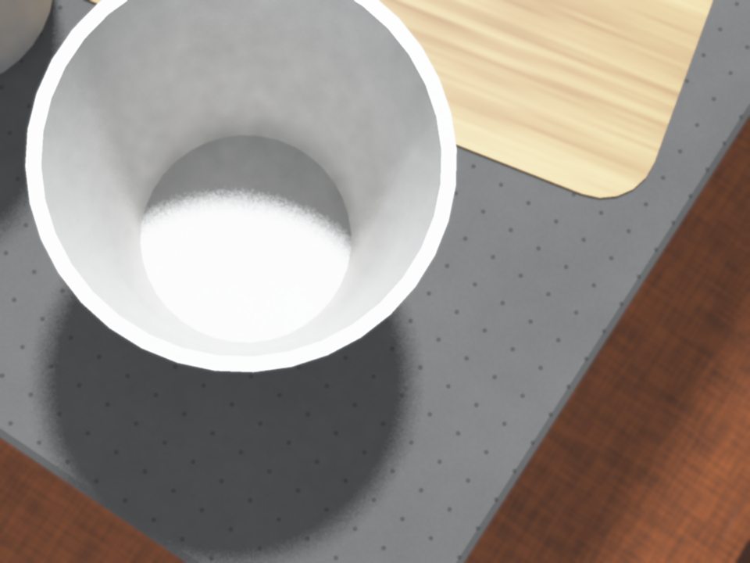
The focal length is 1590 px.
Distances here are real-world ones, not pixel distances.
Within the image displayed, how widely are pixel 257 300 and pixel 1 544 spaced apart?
2.984 feet

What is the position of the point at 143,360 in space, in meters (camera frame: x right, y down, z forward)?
(-0.061, 0.021, 0.417)

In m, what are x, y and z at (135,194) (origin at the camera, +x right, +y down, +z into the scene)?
(-0.061, -0.022, 0.406)

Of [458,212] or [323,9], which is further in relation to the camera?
[458,212]

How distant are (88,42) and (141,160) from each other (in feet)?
0.237

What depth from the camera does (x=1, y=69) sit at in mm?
420

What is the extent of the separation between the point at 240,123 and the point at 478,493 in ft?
0.379

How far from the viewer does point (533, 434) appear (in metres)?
0.422

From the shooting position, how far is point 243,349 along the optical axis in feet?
1.183

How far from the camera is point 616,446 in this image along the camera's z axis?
131.0cm

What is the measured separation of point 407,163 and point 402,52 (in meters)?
0.032

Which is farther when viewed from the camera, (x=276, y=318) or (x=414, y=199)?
(x=276, y=318)

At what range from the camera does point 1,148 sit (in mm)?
422

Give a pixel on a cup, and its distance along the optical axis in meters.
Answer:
[241, 173], 0.422 meters

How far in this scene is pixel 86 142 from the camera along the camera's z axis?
35.4 centimetres

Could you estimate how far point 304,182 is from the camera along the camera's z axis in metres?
0.423

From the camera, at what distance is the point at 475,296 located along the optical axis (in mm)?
426

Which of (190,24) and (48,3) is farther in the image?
(48,3)
